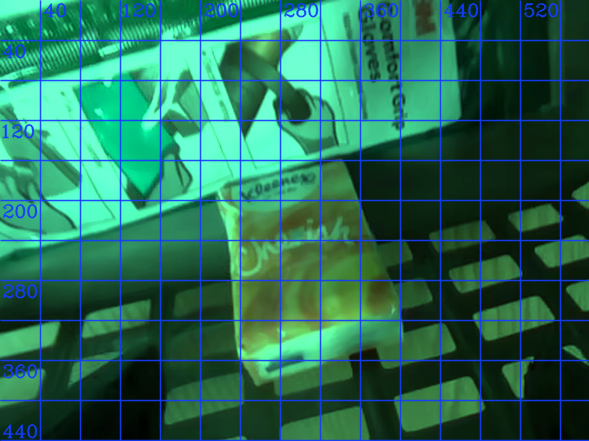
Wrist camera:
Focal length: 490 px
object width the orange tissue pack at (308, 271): 4.8cm
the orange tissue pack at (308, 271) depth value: 15.6cm
